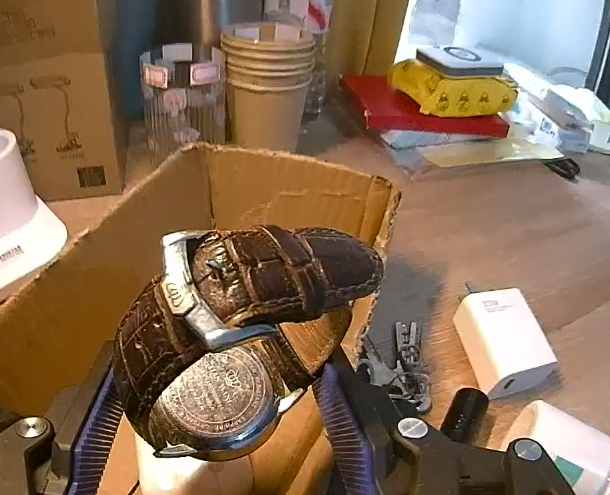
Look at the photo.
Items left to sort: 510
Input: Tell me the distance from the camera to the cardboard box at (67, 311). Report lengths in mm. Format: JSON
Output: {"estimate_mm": 160}
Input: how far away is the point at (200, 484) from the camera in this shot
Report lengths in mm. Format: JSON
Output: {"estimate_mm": 134}
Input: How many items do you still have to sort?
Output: 510 items.
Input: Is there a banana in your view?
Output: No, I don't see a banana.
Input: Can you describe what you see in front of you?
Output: I'm holding a watch with a dark brown leather strap over an open cardboard box, with paper cups, a white charger, keys and other items around it.
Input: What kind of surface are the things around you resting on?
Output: A wooden tabletop.
